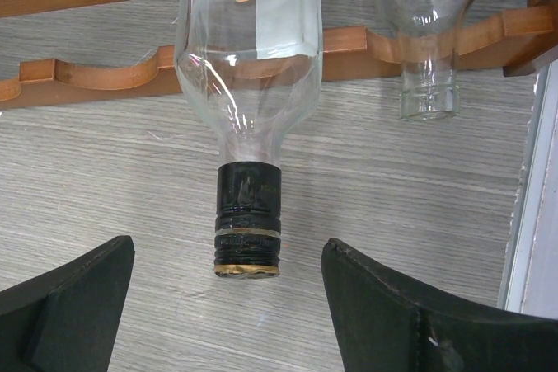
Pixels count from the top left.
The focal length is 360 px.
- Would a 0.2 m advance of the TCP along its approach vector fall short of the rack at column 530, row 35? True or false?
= false
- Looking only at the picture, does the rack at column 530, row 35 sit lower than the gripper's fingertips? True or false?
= false
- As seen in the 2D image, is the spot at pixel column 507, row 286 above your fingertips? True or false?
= false
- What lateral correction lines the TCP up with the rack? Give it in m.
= right: 0.159
